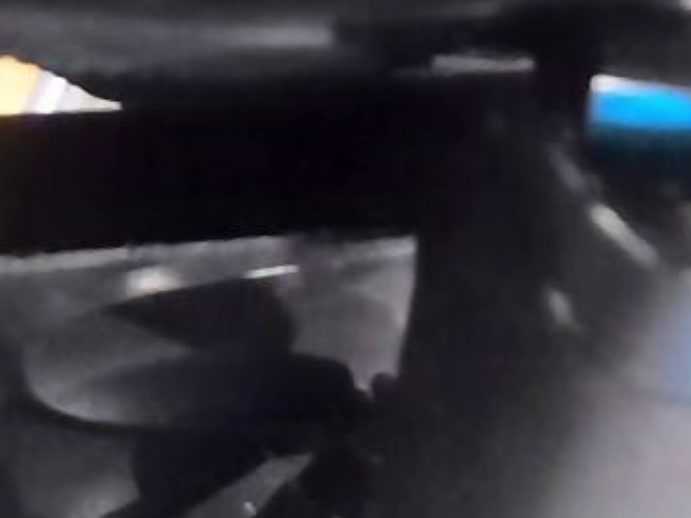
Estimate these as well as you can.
Query: Less than 6 centimeters between the lens and the point located at (47, 360)? Answer in JSON.
Result: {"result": false}
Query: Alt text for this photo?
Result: Blurry close-up of dark, shiny shapes
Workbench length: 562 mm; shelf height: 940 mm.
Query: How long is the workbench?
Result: 562 mm
Query: Give me the depth of the surface at (464, 185). Report lengths in cm. Answer in JSON.
Result: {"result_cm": 6.5}
Query: In this picture, how far from the camera is the surface at (340, 106) (cm)? Answer in JSON.
Result: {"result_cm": 7.9}
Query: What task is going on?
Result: The photo is too blurred and close-up to tell what task is being done.
Query: From where this photo was taken, how far away is the surface at (192, 167) (cm)? Answer in JSON.
Result: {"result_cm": 7.9}
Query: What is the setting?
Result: It's too dark and blurry to tell where this is.
